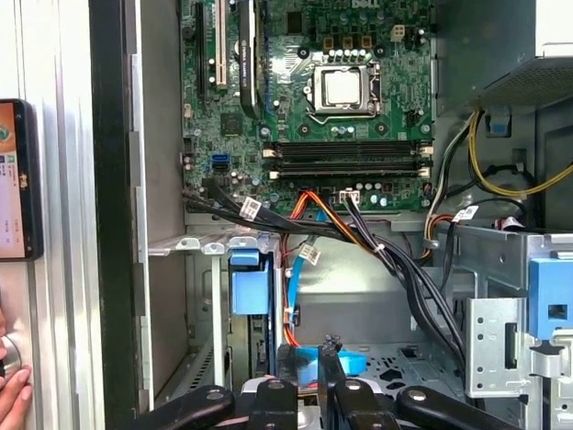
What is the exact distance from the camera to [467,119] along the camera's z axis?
13.66 inches

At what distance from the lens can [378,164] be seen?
0.350m

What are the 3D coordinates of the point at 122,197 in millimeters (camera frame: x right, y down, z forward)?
(-92, -10, 203)

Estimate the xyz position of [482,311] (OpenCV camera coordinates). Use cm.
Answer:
(11.7, 5.8, 21.4)

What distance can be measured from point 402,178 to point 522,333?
0.592ft

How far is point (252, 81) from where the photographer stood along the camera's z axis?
11.33 inches

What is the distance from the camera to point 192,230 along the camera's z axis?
0.374m

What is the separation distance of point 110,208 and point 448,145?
303 millimetres

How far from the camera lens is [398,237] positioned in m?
0.372

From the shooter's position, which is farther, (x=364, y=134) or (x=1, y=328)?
(x=1, y=328)

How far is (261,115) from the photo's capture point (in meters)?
0.344

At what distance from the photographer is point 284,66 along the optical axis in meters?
0.356

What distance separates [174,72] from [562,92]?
33.1cm

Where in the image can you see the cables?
(362, 231)

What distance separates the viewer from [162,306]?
0.971 feet

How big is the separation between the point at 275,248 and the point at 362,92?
0.189 metres

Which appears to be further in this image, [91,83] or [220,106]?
[220,106]

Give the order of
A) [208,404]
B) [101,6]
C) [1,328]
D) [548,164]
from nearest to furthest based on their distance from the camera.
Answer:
[208,404]
[101,6]
[548,164]
[1,328]
